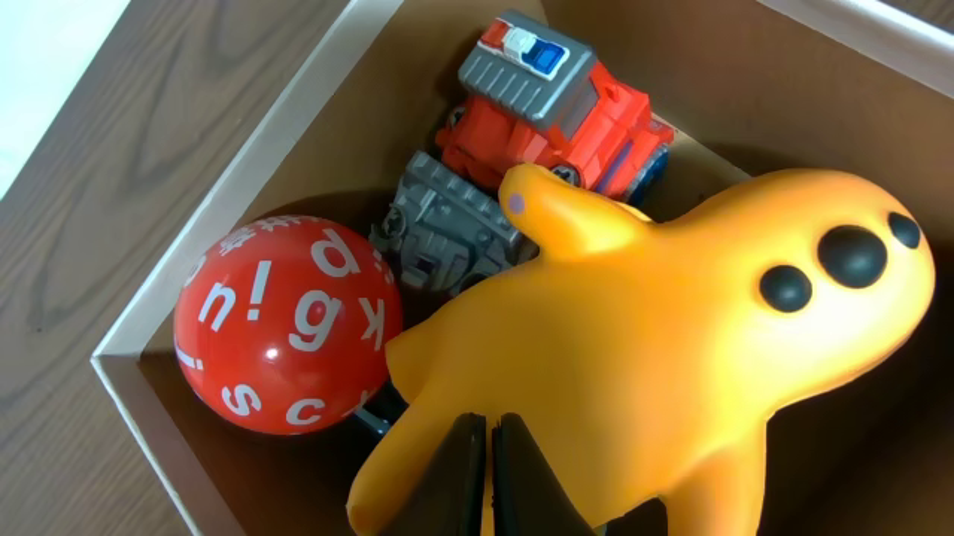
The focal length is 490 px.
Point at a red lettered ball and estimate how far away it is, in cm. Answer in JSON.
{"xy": [289, 302], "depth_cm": 12.1}
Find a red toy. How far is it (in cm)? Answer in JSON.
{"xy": [552, 113], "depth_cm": 12.8}
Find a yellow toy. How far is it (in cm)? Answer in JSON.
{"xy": [677, 325], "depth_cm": 10.8}
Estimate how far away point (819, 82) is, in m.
0.106
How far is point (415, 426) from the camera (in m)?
0.104
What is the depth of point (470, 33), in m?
0.162
